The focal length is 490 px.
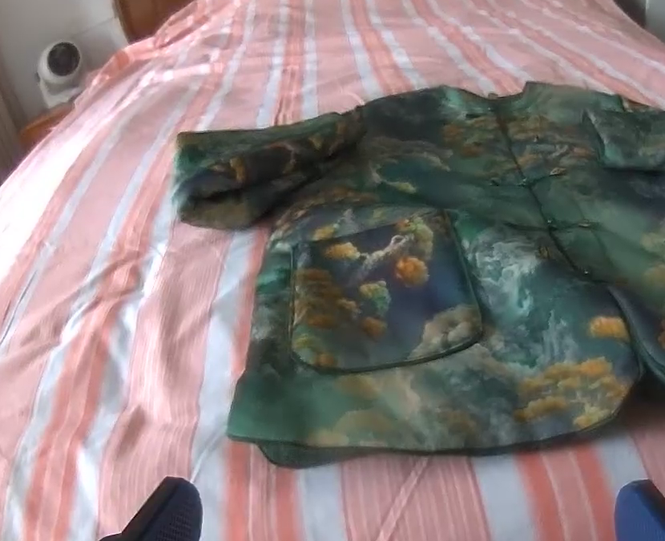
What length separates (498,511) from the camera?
0.266 meters

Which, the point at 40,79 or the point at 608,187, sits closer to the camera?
the point at 608,187

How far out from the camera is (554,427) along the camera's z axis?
272mm

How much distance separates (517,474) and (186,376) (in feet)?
0.868

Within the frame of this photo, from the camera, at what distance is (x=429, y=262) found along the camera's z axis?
15.14 inches

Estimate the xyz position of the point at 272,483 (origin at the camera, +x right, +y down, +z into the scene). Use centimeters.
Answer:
(-4.3, 13.8, 30.6)

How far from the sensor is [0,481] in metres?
0.342

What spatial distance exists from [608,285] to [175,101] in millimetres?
968

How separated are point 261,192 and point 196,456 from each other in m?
0.323

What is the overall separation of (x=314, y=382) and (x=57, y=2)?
2504mm

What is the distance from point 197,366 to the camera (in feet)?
1.296

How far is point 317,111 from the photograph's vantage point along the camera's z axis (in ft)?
2.639

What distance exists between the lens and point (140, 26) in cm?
189.5

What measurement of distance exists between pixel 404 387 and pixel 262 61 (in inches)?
41.44

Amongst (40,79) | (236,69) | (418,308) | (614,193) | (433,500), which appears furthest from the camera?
(40,79)

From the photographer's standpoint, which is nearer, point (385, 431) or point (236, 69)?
point (385, 431)

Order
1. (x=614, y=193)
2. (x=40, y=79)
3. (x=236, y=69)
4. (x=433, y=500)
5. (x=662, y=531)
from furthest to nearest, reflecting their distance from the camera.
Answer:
1. (x=40, y=79)
2. (x=236, y=69)
3. (x=614, y=193)
4. (x=433, y=500)
5. (x=662, y=531)

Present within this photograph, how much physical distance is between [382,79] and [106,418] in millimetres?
749

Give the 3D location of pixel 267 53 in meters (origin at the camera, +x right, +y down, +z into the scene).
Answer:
(-0.184, -0.570, 1.215)

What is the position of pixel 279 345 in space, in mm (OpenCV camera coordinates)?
(-39, 53, 353)

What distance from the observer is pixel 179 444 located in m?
0.341

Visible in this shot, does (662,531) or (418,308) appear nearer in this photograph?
(662,531)

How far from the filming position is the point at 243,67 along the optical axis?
1.146 m
